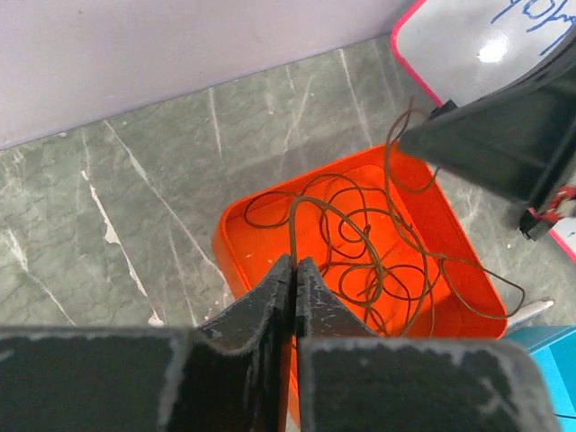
Which is the more faraway one, point 364,169 or point 70,336?
Point 364,169
Tell me how much more distant point 247,184 is than point 571,90.
161 mm
Is point 152,410 more than 50 mm from where the picture was taken? (Y/N)
N
Straight-line distance, point 152,410 to point 571,90?
220 mm
Point 268,122 or point 491,301, farther from camera?
Point 268,122
In three-dimensional space, how far apart are point 247,184 and point 364,169?
114 mm
Now find how far point 70,336 is from point 491,301.
341 mm
